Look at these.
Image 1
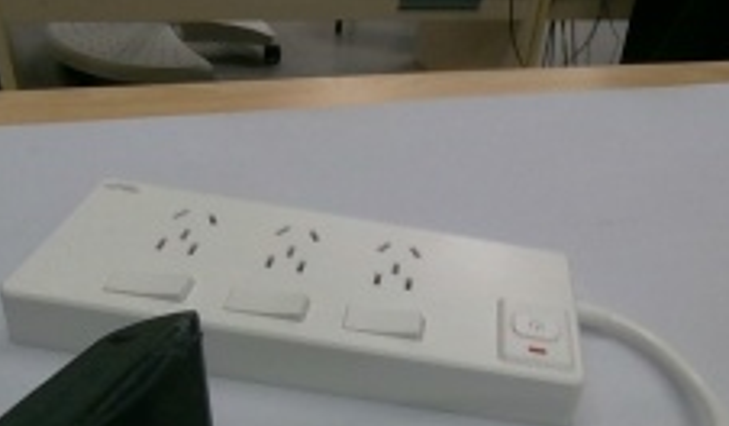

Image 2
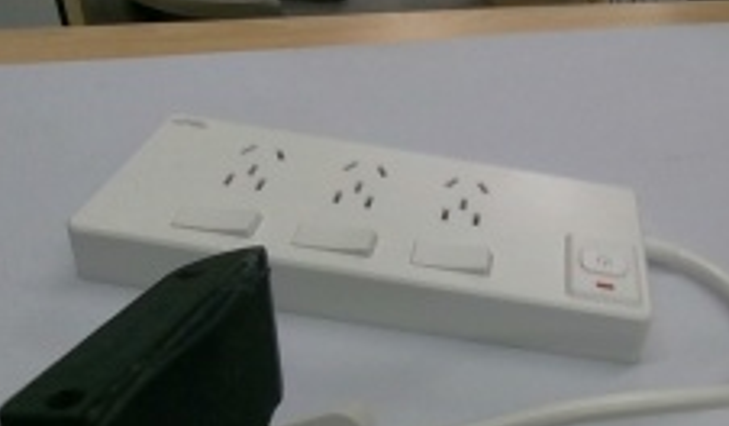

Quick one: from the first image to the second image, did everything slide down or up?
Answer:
up
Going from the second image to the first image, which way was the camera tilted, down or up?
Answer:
up
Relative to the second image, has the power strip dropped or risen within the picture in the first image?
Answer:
dropped
